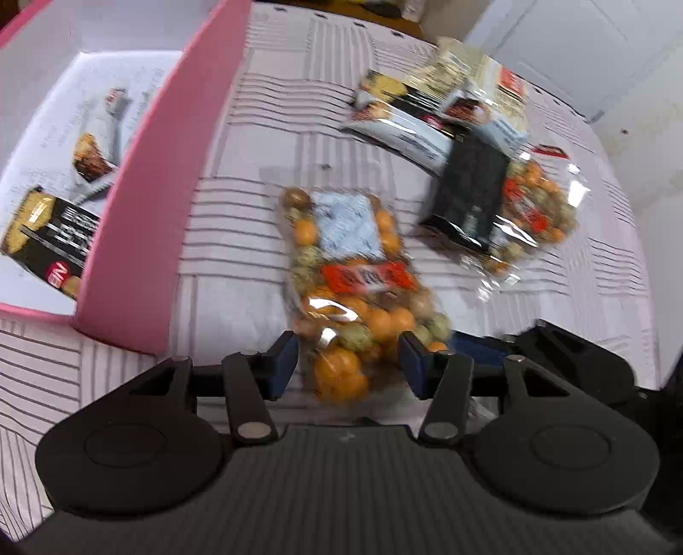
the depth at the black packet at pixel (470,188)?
22.9 cm

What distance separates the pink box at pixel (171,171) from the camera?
13.1 cm

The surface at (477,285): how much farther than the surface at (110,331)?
14.6 cm

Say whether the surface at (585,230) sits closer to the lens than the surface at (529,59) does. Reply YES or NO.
YES

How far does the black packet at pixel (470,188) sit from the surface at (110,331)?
24.1 cm

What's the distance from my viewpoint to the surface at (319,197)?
19.6 cm

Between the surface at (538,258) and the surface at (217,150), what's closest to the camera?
the surface at (217,150)

